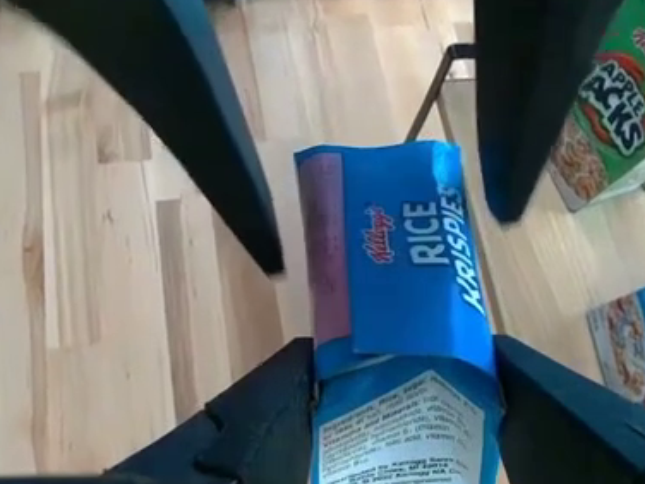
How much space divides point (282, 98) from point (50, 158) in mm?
207

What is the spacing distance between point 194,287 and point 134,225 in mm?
73

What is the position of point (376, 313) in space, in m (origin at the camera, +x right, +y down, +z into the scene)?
(0.009, 0.012, 0.096)

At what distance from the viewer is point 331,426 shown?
0.321 feet

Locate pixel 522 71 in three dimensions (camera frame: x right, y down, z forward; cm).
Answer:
(3.6, -3.0, 9.8)

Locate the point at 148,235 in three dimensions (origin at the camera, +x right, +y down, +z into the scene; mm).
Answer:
(-142, -5, 467)

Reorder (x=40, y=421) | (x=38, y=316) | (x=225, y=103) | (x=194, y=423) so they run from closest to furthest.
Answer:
(x=194, y=423) < (x=225, y=103) < (x=40, y=421) < (x=38, y=316)

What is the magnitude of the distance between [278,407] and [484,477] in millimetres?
53

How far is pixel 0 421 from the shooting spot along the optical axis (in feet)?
1.329

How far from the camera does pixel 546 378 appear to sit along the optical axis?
0.081 metres

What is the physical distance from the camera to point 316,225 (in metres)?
0.116

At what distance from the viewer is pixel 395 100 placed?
0.543 meters

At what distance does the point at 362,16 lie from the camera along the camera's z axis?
0.576 metres

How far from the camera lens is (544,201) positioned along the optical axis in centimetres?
34.7

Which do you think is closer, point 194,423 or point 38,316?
point 194,423

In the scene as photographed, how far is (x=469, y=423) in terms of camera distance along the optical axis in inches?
3.80

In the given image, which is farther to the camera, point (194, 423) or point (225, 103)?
point (225, 103)

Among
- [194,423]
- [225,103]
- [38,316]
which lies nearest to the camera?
[194,423]

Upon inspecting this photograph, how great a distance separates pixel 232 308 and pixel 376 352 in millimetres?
374

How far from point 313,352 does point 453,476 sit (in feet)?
0.123

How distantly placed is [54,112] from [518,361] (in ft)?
1.657

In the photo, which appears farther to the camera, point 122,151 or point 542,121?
point 122,151

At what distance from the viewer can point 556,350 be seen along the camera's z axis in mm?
313
